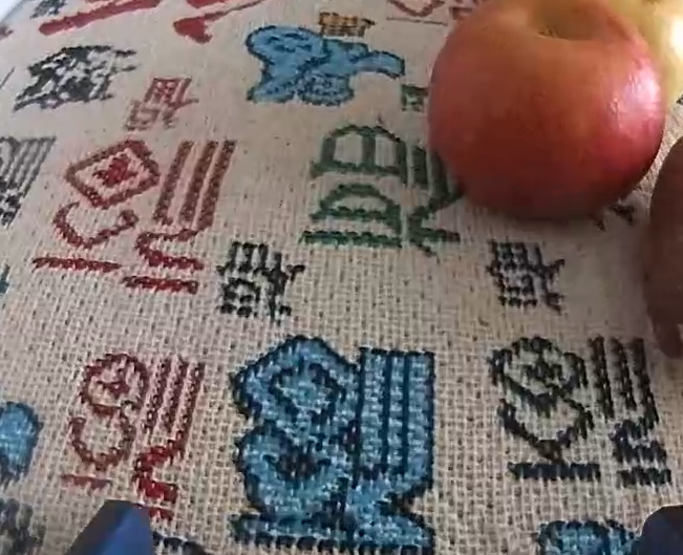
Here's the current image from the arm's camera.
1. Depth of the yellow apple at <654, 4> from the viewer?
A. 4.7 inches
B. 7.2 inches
B. 7.2 inches
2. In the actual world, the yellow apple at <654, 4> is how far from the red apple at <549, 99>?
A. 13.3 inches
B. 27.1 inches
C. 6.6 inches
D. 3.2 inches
D. 3.2 inches
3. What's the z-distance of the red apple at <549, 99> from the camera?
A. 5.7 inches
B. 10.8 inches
A. 5.7 inches
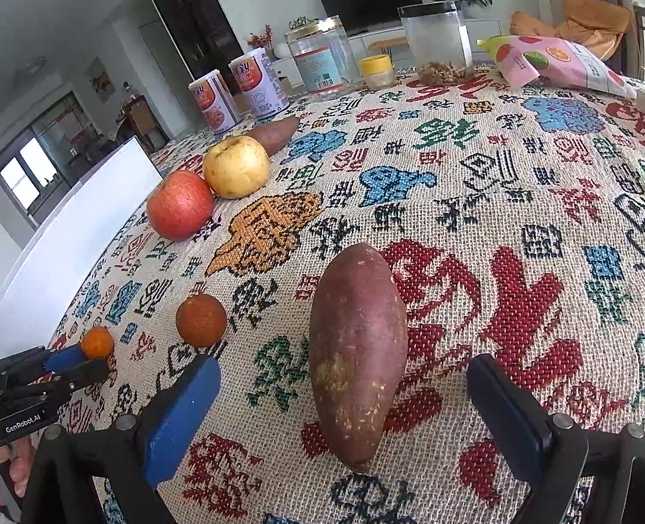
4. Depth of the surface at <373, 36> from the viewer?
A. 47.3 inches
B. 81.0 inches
B. 81.0 inches
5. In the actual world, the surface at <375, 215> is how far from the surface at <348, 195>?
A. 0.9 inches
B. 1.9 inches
B. 1.9 inches
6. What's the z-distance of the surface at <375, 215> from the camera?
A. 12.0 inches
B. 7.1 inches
B. 7.1 inches
